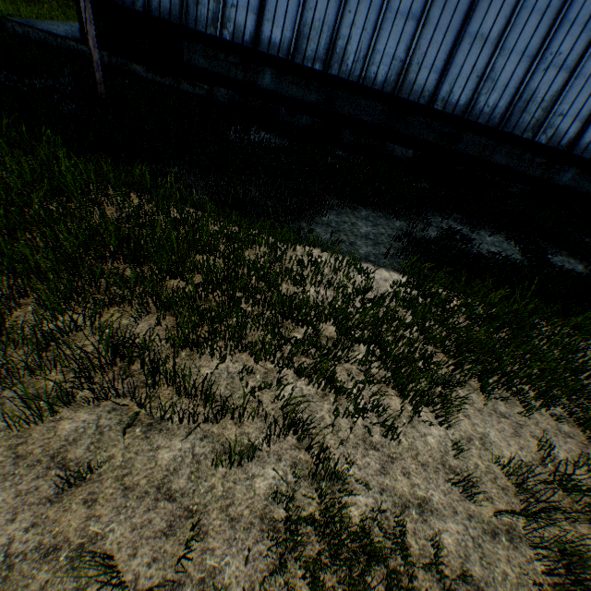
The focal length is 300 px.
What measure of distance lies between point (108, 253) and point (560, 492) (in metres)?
7.11

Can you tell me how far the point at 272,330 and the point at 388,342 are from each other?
5.82 ft

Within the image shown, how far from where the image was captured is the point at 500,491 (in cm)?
349

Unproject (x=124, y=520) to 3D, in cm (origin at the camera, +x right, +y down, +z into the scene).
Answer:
(-146, 192, 253)

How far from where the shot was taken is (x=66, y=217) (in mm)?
4883

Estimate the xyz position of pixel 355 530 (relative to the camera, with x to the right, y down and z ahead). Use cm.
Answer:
(56, 219, 275)

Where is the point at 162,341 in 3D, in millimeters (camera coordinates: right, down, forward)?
(-1643, 563, 3639)

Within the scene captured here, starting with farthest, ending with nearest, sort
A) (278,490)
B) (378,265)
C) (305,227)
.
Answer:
1. (305,227)
2. (378,265)
3. (278,490)

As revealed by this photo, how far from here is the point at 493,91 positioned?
11.2 meters

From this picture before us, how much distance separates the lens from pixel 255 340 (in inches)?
156

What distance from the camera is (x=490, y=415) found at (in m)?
4.26

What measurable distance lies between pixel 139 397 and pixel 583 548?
5165 millimetres

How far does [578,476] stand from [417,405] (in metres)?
2.30

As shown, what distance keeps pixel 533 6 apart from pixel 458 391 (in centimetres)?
1377

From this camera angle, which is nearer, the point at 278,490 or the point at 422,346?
the point at 278,490

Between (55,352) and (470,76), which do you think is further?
(470,76)

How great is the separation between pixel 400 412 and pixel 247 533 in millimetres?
2248

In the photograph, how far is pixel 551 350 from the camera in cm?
520

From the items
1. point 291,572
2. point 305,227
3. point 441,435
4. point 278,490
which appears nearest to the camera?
point 291,572

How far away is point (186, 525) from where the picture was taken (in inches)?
102

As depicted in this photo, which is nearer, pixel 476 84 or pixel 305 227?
pixel 305 227

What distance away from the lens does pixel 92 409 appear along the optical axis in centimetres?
308

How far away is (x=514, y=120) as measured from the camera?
37.8 ft
